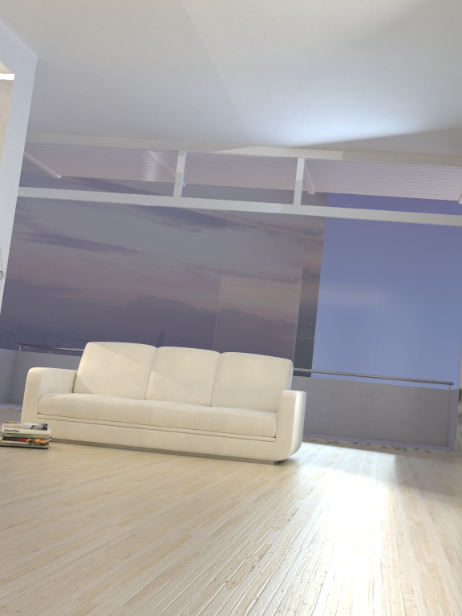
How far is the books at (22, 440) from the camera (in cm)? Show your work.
Endpoints: (1, 440), (50, 440)
Real size: about 35.6 cm
Size in the image = 50 - 1 = 49 px
Focal length: about 710 px
Distance from the camera = focal length * real size / size in the image = 710 * 35.6 / 49 = 515.8 cm
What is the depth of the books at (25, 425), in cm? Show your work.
Endpoints: (3, 424), (48, 427)
Real size: about 32.1 cm
Size in the image = sqrt((48 - 3)^2 + (427 - 424)^2) = 45 px
Distance from the camera = focal length * real size / size in the image = 710 * 32.1 / 45 = 506.5 cm
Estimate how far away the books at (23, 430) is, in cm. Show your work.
Endpoints: (2, 428), (50, 430)
Real size: about 34.7 cm
Size in the image = sqrt((50 - 2)^2 + (430 - 428)^2) = 48 px
Distance from the camera = focal length * real size / size in the image = 710 * 34.7 / 48 = 513.3 cm
